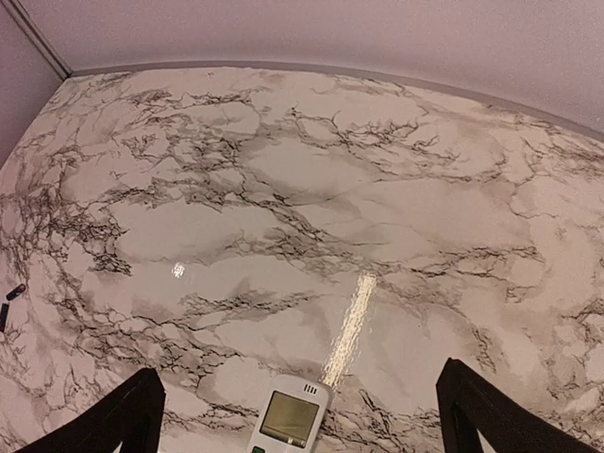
- deeper of point (394, 39) and point (324, 441): point (394, 39)
- Euclidean point (164, 166)–point (121, 388): 343 mm
- point (164, 166) camera range: 375 mm
- Euclidean point (324, 441)–point (394, 39): 424 mm
- estimated 3D distance, point (112, 308) to point (451, 339): 328 mm
- point (112, 308)/point (451, 339) closer to camera: point (451, 339)
- point (363, 17) minus point (121, 388) depth: 257 mm
